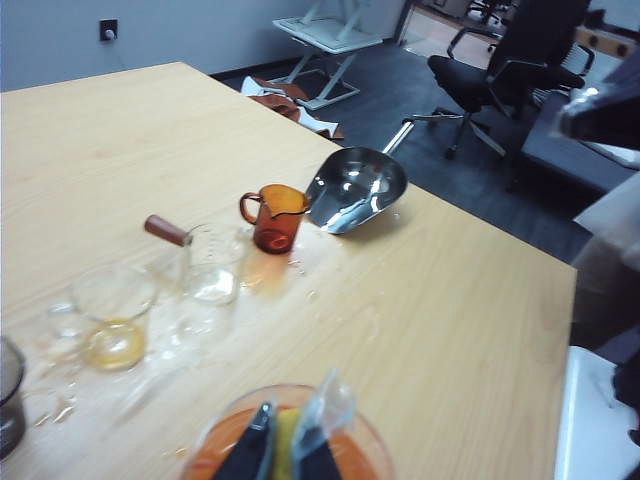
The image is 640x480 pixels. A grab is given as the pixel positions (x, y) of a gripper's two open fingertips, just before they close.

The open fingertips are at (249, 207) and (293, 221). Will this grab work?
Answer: No

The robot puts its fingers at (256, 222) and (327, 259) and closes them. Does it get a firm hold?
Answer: No

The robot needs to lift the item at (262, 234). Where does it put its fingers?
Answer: [[237, 200], [306, 231]]

